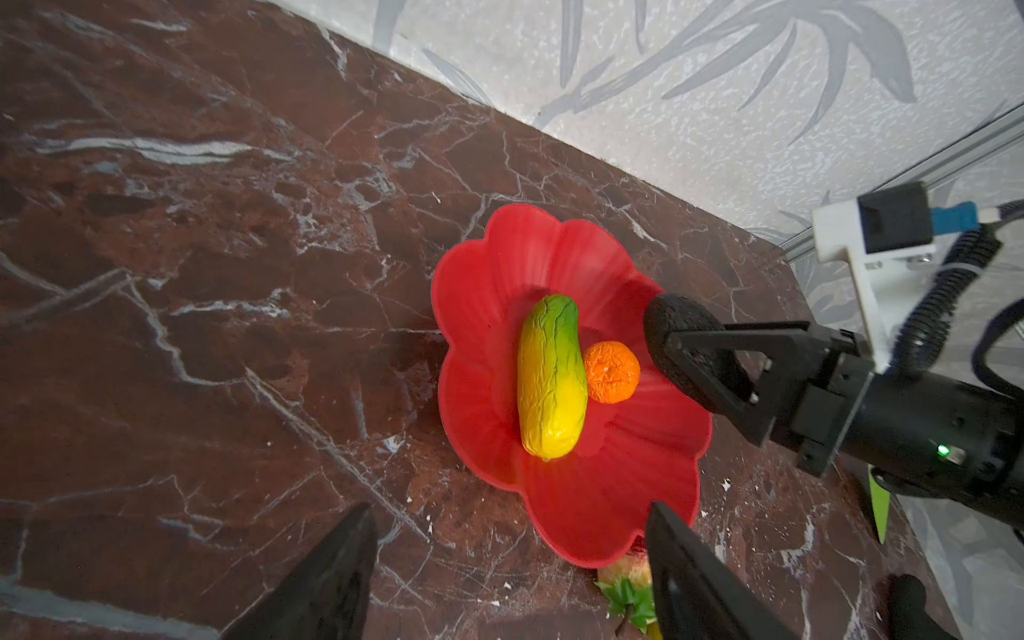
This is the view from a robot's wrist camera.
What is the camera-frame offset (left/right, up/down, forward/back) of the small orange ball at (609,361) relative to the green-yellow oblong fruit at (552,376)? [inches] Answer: 1.9 inches to the right; 0.3 inches up; 1.2 inches forward
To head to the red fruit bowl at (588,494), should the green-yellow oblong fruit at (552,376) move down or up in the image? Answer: down
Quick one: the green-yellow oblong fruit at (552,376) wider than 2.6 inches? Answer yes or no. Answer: no
